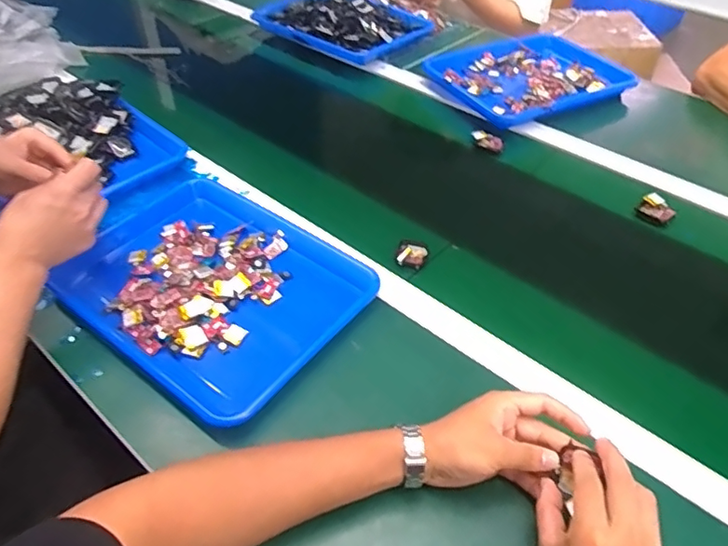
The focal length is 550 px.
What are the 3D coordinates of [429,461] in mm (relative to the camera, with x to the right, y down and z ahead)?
(53, 153, 445)

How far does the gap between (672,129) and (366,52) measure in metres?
0.558

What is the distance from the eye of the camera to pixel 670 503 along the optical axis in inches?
19.09

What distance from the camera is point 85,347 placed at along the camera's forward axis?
58.5 cm

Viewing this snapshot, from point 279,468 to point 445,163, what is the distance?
1.530 m

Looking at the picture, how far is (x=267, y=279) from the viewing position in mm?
638

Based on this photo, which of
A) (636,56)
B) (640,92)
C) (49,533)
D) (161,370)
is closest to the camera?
(49,533)

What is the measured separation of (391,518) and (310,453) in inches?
3.70

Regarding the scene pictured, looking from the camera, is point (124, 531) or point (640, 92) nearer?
point (124, 531)

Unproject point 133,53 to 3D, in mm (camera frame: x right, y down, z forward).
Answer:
(-439, -418, 1053)

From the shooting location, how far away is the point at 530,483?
465 mm

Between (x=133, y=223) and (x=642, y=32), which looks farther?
(x=642, y=32)

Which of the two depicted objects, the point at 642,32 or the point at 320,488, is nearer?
the point at 320,488

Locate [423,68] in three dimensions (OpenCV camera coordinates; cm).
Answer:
(11.0, -37.7, 101.2)

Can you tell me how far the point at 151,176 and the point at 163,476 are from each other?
0.485 meters

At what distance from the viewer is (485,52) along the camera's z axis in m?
1.032

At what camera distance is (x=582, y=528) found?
14.69 inches

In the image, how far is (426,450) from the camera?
0.446m

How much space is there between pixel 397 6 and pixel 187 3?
517 millimetres

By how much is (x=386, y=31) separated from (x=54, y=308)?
0.768m

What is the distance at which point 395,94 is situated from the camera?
1202 millimetres

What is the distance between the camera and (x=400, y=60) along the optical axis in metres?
1.072

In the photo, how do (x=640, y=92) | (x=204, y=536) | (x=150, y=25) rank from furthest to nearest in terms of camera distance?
1. (x=150, y=25)
2. (x=640, y=92)
3. (x=204, y=536)
